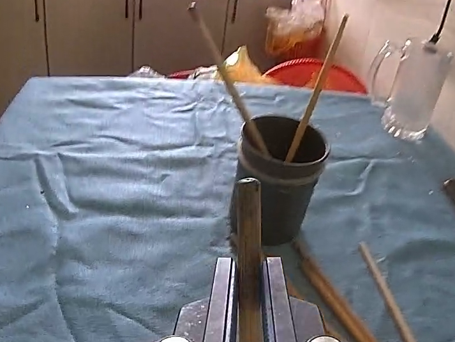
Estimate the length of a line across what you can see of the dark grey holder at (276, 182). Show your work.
Physical size ~ 7.3 cm
Opposite edges: (237, 164), (312, 194)
Apparent size = sqrt((312 - 237)**2 + (194 - 164)**2) = 81 px
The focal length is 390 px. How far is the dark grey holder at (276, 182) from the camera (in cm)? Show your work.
Distance = focal length * physical size / apparent size = 390 * 7.3 / 81 = 35.1 cm
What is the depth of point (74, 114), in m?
0.513
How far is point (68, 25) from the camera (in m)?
1.371
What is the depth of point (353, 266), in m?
0.375
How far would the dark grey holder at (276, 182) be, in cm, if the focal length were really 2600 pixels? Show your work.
Distance = focal length * physical size / apparent size = 2600 * 7.3 / 81 = 234.3 cm
